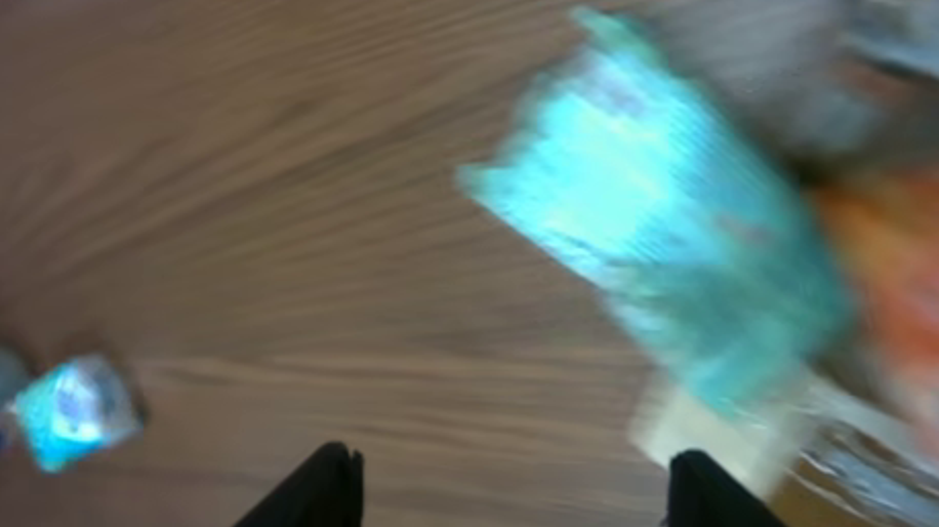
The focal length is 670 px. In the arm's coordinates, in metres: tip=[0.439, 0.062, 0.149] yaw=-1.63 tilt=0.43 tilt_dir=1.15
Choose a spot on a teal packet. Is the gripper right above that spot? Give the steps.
Teal packet: pixel (626, 179)
Spot straight below the gripper: (693, 246)
Error right in the picture ≈ -0.024 m
Error up in the picture ≈ 0.018 m
Picture right, in the arm's axes = (cos(yaw), sin(yaw)) = (cos(-1.63), sin(-1.63)) = (-0.059, -0.998)
Picture up, in the arm's axes = (-sin(yaw), cos(yaw)) = (0.998, -0.059)
Move = error right * picture right + error up * picture up = -0.024 * (-0.059, -0.998) + 0.018 * (0.998, -0.059) = (0.019, 0.023) m
Goal = tip + move = (0.439, 0.062) + (0.019, 0.023) = (0.458, 0.085) m
Distance to move = sqrt(0.019^2 + 0.023^2) = 0.030 m
Lined up (within 0.02 m)? 0.030 >= 0.02, so no
